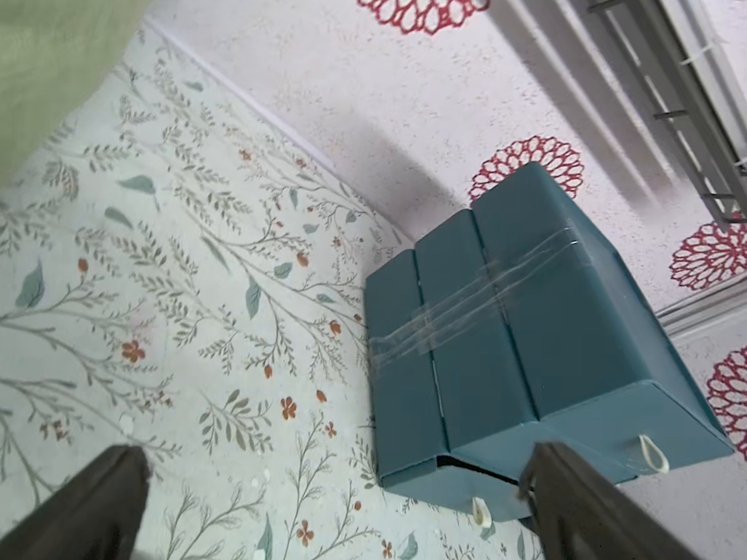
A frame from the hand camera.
In this image, the drawer at [515, 348] sits on the gripper's right.
The approach-axis offset between the TCP and the drawer at [515, 348] is 0.186 m.
